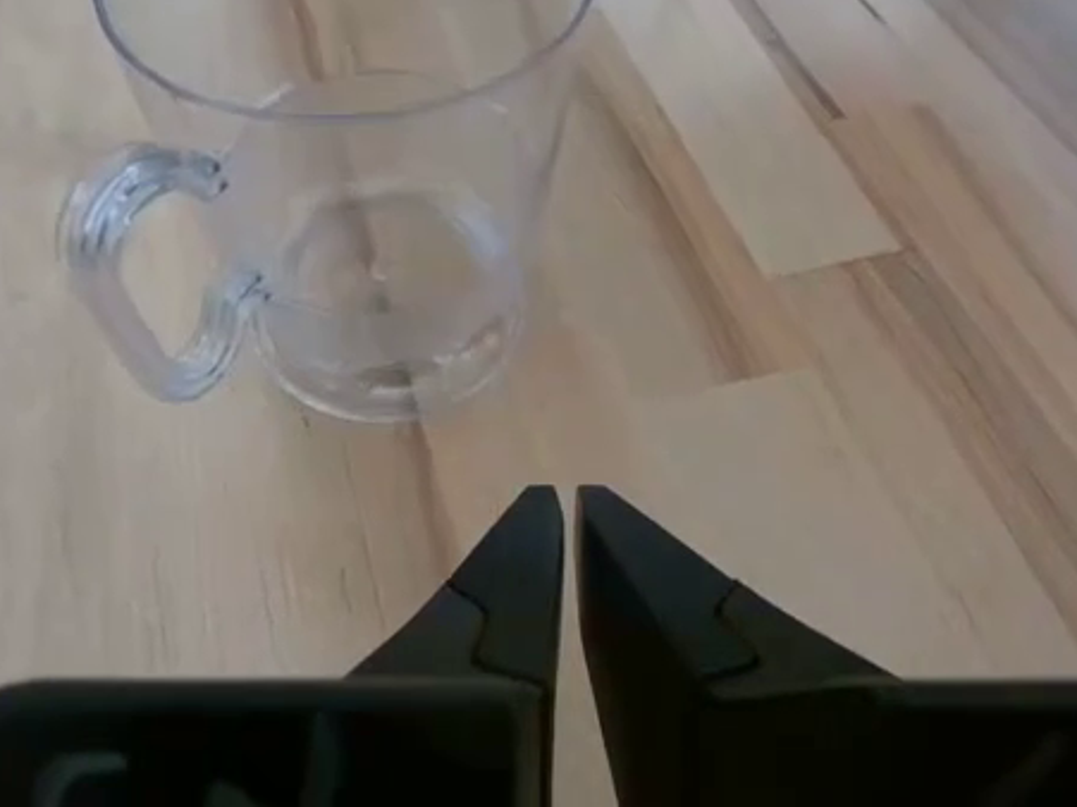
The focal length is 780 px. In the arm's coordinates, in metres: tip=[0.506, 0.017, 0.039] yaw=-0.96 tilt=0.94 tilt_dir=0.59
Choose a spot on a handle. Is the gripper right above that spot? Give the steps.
Handle: at (154, 270)
Spot straight below the gripper: (550, 616)
Offset right in the picture ≈ -0.094 m
Offset up in the picture ≈ 0.080 m
Picture right, in the arm's axes = (cos(yaw), sin(yaw)) = (cos(-0.96), sin(-0.96)) = (0.574, -0.819)
Picture up, in the arm's axes = (-sin(yaw), cos(yaw)) = (0.819, 0.574)
Move = offset right × picture right + offset up × picture up = -0.094 × (0.574, -0.819) + 0.080 × (0.819, 0.574) = (0.012, 0.123) m
New position = tip + move = (0.506, 0.017) + (0.012, 0.123) = (0.518, 0.140) m
Distance to move = √(0.012² + 0.123²) = 0.124 m
Lined up (within 0.02 m)? 0.124 ≥ 0.02, so no
